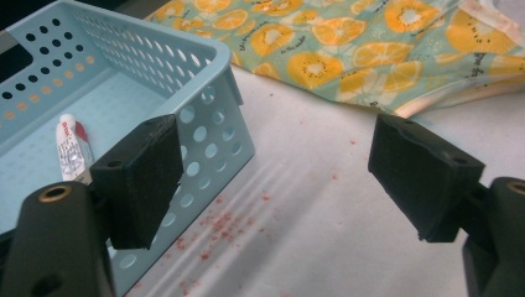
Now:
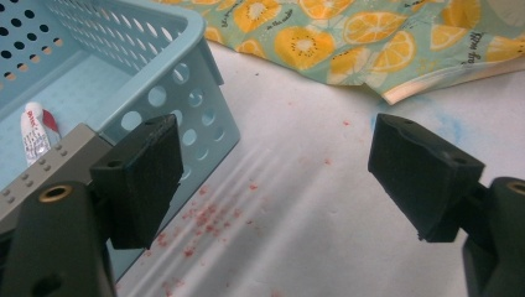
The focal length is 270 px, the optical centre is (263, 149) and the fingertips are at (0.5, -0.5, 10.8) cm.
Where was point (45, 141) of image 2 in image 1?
[77, 150]
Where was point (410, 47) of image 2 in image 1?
[416, 66]
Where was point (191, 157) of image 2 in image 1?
[211, 169]
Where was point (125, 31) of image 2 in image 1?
[155, 54]
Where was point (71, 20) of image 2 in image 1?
[103, 41]
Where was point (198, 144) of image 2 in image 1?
[218, 157]
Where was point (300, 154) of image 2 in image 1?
[309, 169]
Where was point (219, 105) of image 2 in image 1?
[238, 123]
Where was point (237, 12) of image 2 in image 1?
[254, 38]
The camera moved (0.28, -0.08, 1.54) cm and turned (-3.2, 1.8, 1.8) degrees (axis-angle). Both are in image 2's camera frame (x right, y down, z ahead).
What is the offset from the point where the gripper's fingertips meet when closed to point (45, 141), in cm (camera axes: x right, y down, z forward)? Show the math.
Same point in image 1: (77, 150)
Lens distortion: small
With the camera's turn undone = (77, 150) rotated by (3.2, -1.8, -1.8) degrees = (64, 141)
Parallax in x = 64 − 45 = 19 px
Pixels from centre = 64 − 263 = -199 px
Depth = (focal length × move right − pixels from centre × move ahead) ÷ parallax = (270 × 0.28 − (-199) × 1.54) ÷ 19 = (75.6 − (-306.46)) ÷ 19 = 382.06 ÷ 19 = 20.1 cm
Right of the camera ≈ -16.4 cm
Down from the camera ≈ -0.6 cm
Offset = (right, down, depth) − fingertips = (-16.4, -0.6, 20.1) − (0.5, -0.5, 10.8) = (-16.9, -0.1, 9.3) cm
If I closed now, would that point be between the fingertips? no
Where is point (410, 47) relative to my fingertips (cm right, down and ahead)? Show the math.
Same point in image 1: (416, 66)
Lens distortion: small
With the camera's turn undone = (416, 66) rotated by (3.2, -1.8, -1.8) degrees = (405, 46)
Parallax in x = 405 − 410 = -5 px, too small to triangulate
Depth by eye ≈ 16.6 cm
Right of the camera ≈ 9.2 cm
Down from the camera ≈ -6.3 cm
Offset = (right, down, depth) − fingertips = (9.2, -6.3, 16.6) − (0.5, -0.5, 10.8) = (8.7, -5.8, 5.8) cm
If I closed now, would that point be between the fingertips? no
